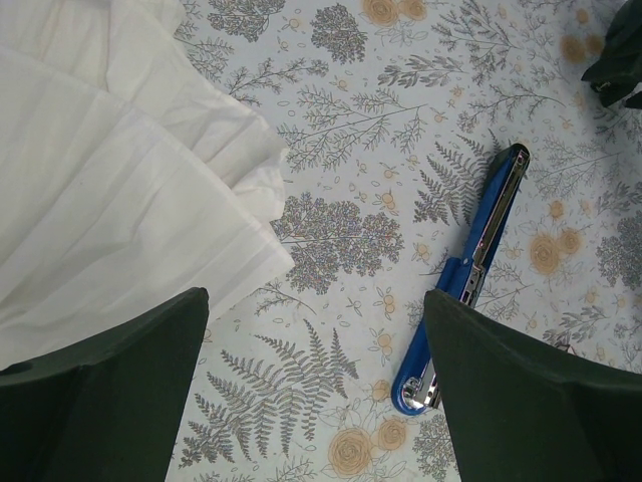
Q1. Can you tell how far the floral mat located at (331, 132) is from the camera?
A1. Approximately 36.4 cm

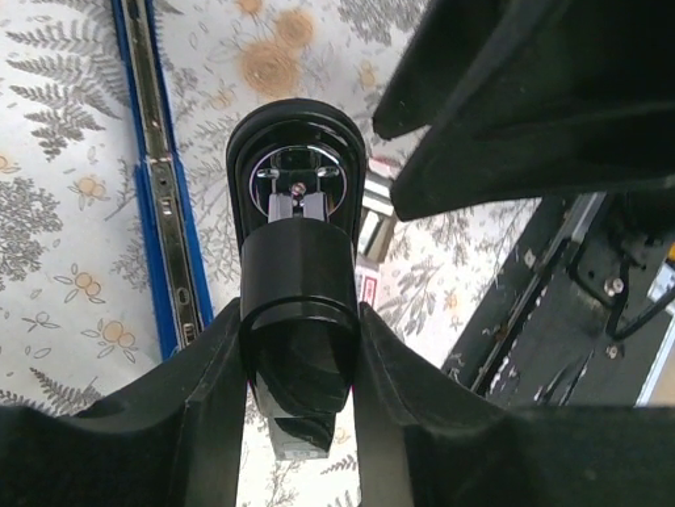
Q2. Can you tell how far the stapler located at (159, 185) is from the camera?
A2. Approximately 30.7 cm

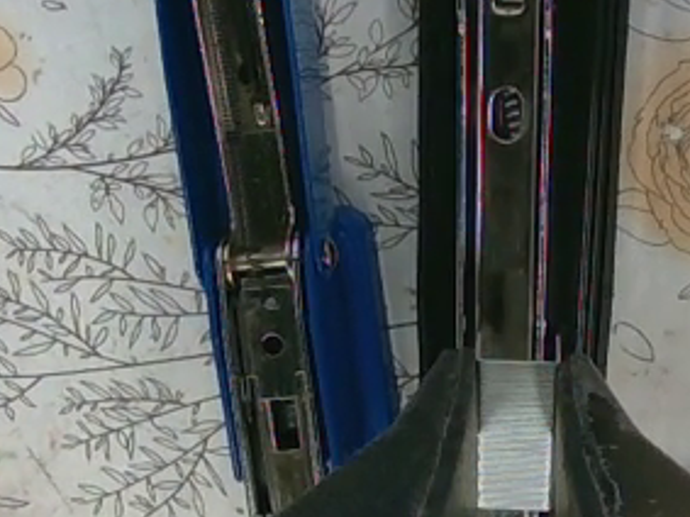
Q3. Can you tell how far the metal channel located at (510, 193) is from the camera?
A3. Approximately 15.8 cm

